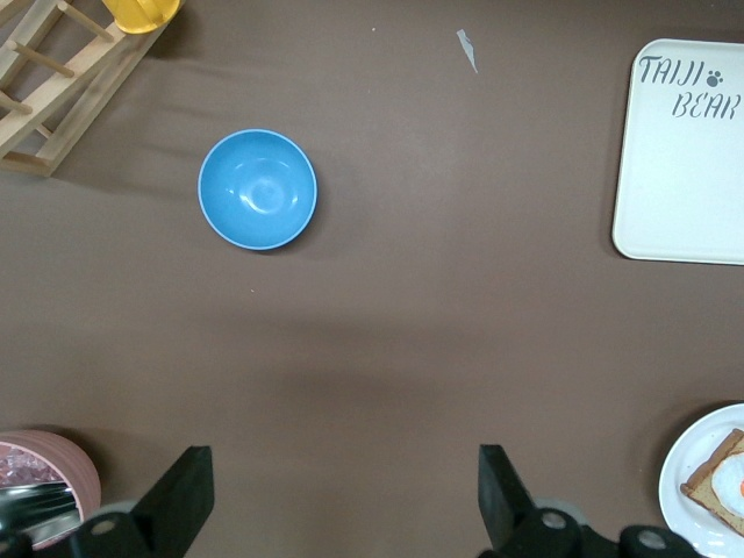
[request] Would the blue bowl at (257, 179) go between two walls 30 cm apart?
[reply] yep
